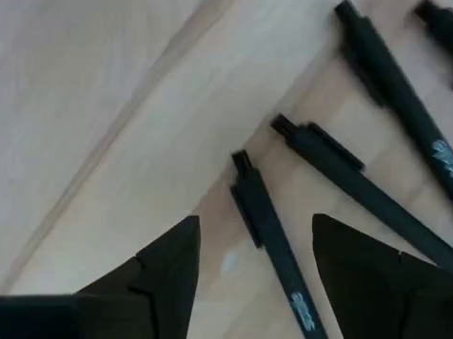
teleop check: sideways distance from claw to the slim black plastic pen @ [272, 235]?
Right: 0.009 metres.
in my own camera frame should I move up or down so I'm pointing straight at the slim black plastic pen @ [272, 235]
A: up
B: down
B
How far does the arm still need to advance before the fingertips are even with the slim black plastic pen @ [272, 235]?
0.013 metres.
